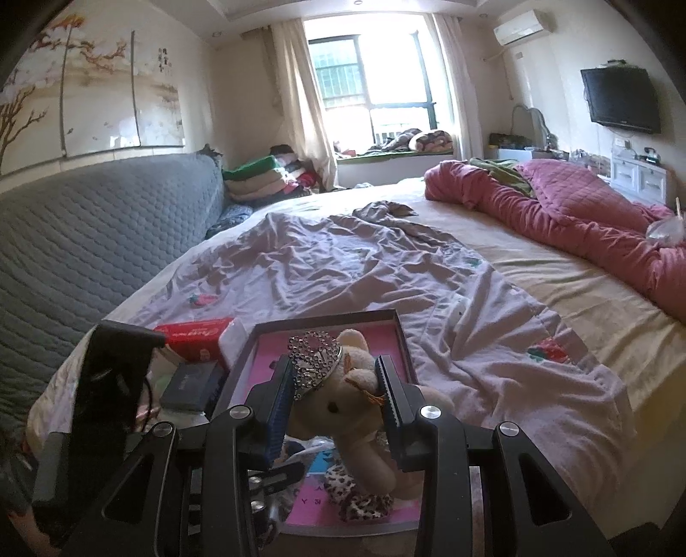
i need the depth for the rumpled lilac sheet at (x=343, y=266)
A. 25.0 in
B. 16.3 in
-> A. 25.0 in
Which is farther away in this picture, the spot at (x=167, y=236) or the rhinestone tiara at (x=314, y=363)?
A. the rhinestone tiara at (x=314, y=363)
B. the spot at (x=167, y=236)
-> B. the spot at (x=167, y=236)
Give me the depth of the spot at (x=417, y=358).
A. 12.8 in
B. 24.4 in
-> A. 12.8 in
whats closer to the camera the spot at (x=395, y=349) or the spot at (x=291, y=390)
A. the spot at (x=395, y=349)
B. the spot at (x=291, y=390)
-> B. the spot at (x=291, y=390)
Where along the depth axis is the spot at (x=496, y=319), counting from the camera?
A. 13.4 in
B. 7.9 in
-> A. 13.4 in
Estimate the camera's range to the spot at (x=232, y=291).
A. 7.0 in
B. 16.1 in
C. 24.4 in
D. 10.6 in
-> C. 24.4 in
